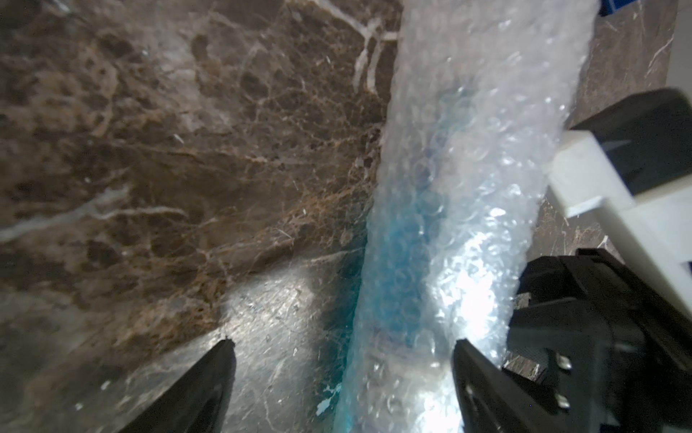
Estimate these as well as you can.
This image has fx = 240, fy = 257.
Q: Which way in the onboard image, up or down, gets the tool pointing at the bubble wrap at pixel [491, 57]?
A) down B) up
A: B
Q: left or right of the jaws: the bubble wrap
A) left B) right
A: B
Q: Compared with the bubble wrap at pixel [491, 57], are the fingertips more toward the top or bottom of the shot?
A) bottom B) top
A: A
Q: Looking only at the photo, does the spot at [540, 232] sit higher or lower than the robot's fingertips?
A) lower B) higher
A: B
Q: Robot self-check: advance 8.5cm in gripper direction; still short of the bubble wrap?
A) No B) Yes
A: A
